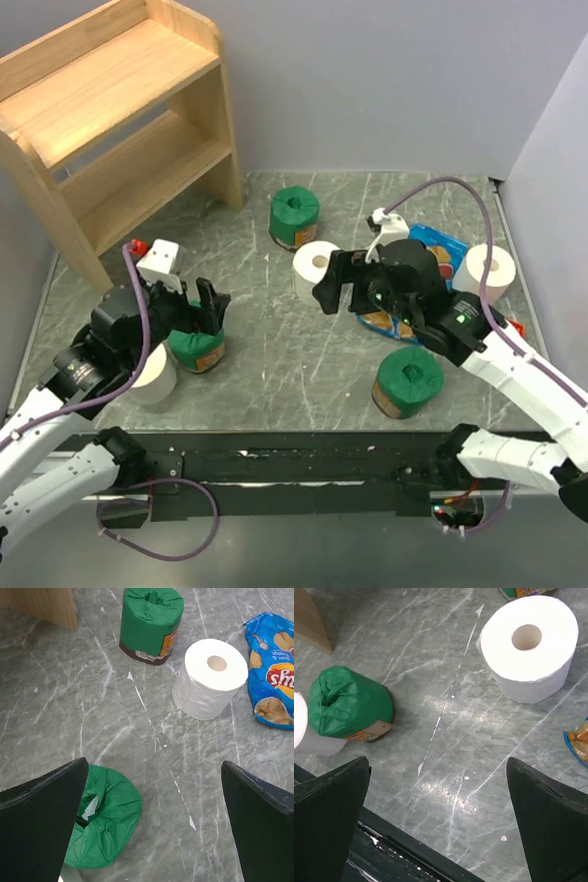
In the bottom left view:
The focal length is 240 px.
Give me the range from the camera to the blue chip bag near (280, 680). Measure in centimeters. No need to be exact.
50 cm.
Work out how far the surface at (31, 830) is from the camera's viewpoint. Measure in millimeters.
90 mm.
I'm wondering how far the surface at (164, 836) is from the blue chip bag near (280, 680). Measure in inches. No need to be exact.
16 in.
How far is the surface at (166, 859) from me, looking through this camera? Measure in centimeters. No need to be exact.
36 cm.
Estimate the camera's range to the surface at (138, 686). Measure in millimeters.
482 mm.
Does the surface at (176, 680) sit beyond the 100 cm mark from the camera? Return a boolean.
False
